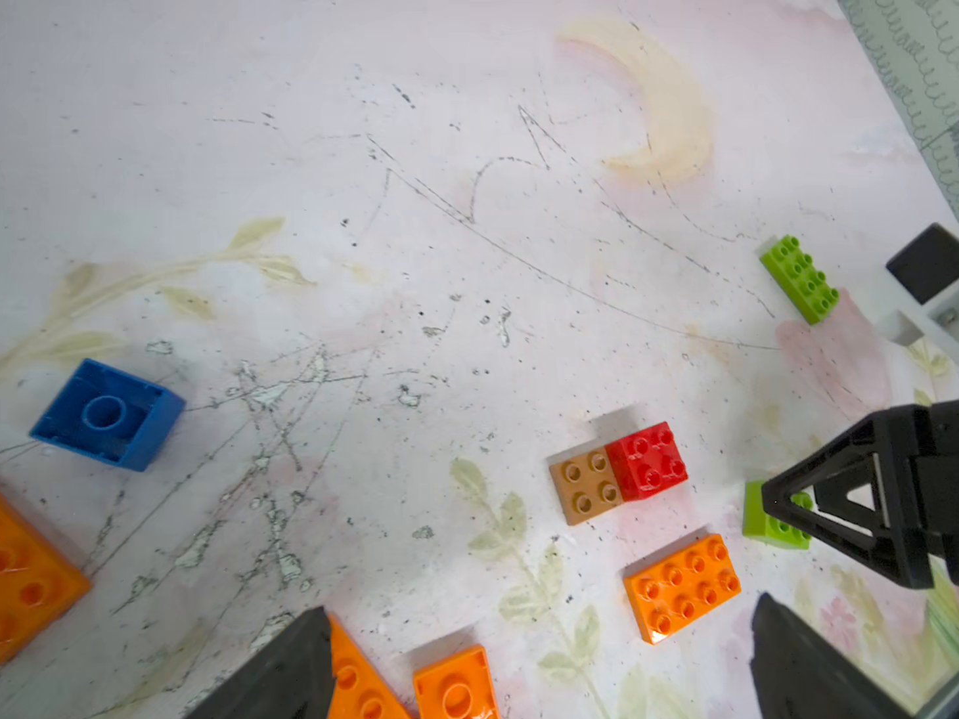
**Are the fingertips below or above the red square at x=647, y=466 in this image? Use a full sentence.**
The fingertips appear below the red square at x=647, y=466 in the image.

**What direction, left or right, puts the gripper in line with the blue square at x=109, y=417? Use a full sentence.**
With respect to the fingers, the blue square at x=109, y=417 is located on the left.

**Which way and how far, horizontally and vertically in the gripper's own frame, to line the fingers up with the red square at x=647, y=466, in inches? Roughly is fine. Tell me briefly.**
Shift 2 inches to the right and 2 inches down.

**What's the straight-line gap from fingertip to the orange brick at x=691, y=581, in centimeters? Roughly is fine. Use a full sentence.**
Measured at the fingertips, my distance to the orange brick at x=691, y=581 is 18 centimeters.

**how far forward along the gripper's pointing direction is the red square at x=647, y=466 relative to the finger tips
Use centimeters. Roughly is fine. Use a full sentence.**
The axial distance from the jaws to the red square at x=647, y=466 is 12 centimeters.

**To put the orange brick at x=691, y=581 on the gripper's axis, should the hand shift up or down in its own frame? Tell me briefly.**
Move the gripper down.

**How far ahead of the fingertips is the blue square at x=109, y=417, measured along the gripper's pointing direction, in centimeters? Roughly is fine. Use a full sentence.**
Depth-wise, along the approach, the blue square at x=109, y=417 lies in front of the fingers by 9 centimeters.

